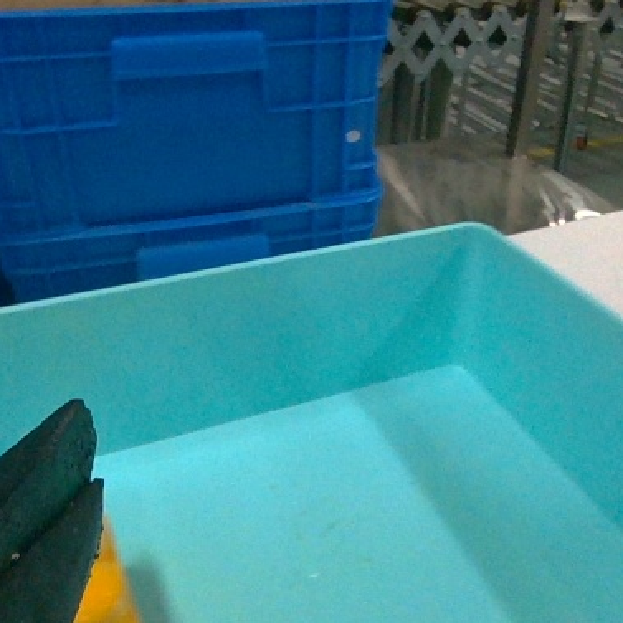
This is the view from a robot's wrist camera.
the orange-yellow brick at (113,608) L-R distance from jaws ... 0.078 m to the left.
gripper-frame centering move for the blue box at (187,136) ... 0.102 m to the left, 0.094 m down.
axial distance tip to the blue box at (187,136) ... 0.407 m.
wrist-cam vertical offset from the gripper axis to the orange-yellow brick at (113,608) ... 0.144 m down.
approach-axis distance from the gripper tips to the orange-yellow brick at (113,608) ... 0.063 m.
